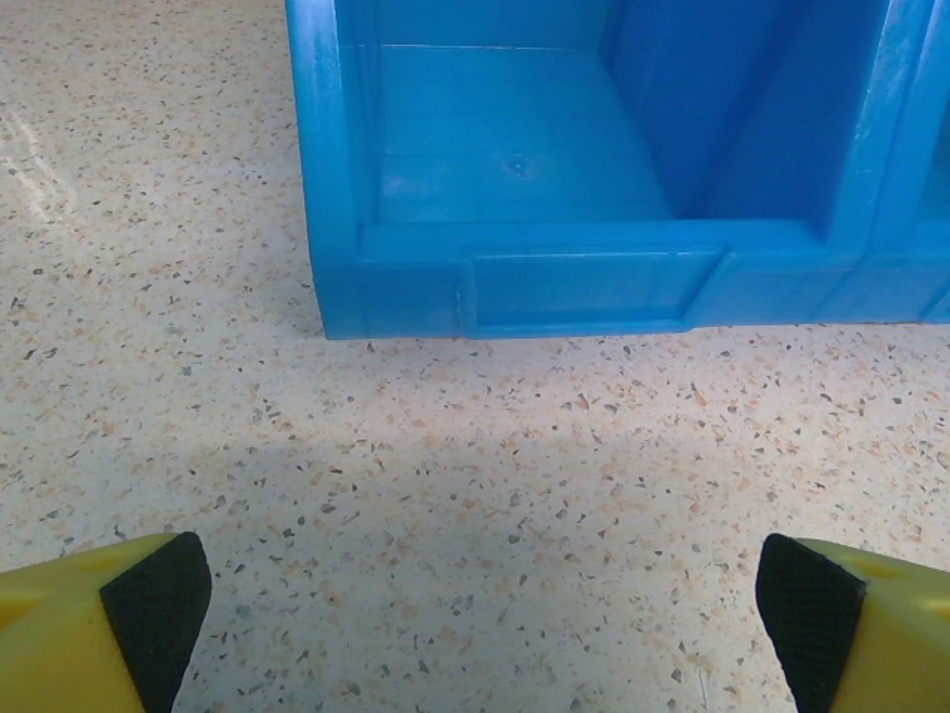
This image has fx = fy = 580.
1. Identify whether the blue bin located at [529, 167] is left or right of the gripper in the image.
Going by the photo, right.
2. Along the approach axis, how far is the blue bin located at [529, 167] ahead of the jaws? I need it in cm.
20.4cm from the fingertips.
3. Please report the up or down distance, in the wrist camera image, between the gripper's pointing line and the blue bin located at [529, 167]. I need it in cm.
3.0cm up in the tool frame.
